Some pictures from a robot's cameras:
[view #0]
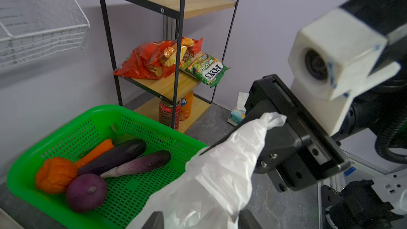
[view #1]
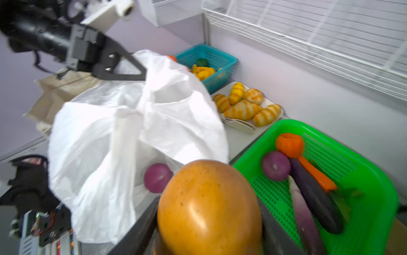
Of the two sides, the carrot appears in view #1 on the right.
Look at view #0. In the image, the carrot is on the left.
